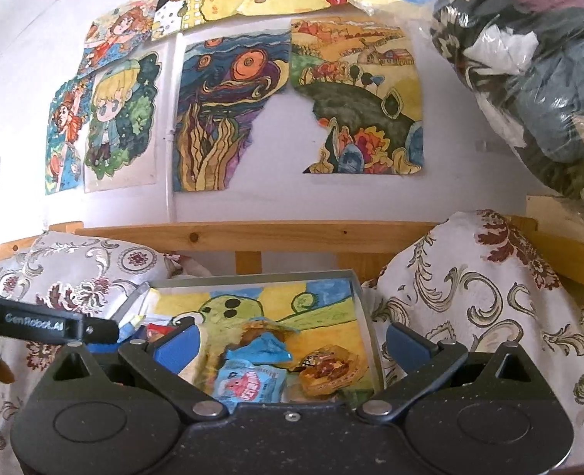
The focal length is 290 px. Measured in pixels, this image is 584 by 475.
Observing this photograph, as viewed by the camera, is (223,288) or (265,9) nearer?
(223,288)

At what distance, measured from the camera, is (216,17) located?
511 millimetres

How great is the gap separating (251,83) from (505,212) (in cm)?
60.0

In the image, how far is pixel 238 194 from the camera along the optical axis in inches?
22.76

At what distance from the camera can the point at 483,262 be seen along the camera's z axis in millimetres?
268

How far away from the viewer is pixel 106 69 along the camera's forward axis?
1.927 ft

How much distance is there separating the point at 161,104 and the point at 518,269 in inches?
28.54

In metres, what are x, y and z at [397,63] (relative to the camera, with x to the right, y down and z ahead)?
(0.214, -0.361, 0.485)

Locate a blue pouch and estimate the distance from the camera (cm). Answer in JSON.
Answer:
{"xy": [251, 383], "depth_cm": 23.6}

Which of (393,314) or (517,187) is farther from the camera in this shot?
(517,187)

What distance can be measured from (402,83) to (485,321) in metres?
0.473

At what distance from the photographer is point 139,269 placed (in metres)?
0.448

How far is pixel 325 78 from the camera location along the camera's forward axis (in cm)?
51.0

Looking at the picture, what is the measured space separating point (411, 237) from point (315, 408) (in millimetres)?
460

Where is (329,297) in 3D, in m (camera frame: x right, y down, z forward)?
(0.053, 0.086, 0.406)

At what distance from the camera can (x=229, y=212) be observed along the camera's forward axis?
586mm

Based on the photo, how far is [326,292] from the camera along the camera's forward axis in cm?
41.4

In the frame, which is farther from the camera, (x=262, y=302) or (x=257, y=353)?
(x=262, y=302)
